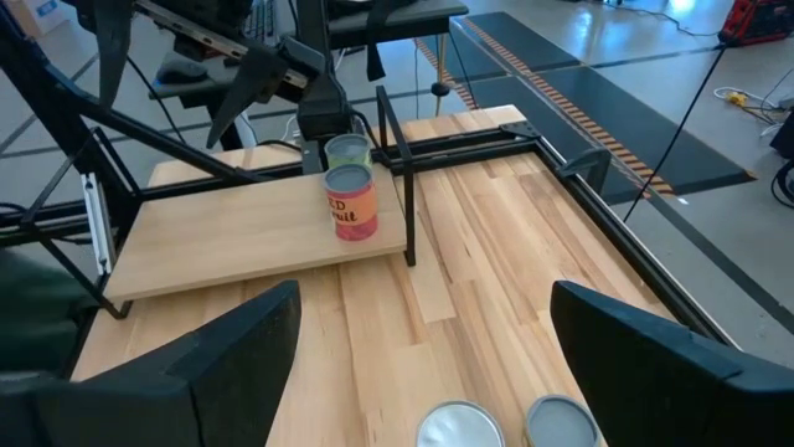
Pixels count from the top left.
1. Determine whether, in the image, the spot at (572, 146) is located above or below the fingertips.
Above.
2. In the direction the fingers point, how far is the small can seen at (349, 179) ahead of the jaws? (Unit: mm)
415 millimeters.
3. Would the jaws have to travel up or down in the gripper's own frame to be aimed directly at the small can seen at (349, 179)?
Down.
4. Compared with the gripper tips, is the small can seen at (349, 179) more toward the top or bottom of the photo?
Top.
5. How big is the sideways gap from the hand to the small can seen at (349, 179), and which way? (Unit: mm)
Left by 68 millimeters.
